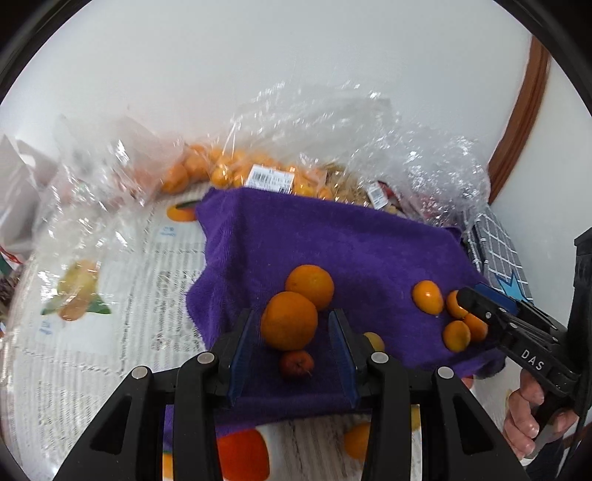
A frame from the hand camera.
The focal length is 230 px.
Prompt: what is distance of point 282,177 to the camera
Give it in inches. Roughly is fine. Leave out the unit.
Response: 11

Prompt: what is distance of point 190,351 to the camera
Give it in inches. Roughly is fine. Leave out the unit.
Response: 6

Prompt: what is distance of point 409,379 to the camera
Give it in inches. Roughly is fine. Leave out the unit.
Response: 3

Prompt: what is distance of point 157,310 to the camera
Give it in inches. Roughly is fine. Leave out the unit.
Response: 6

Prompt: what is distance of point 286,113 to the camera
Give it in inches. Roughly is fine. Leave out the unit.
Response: 11

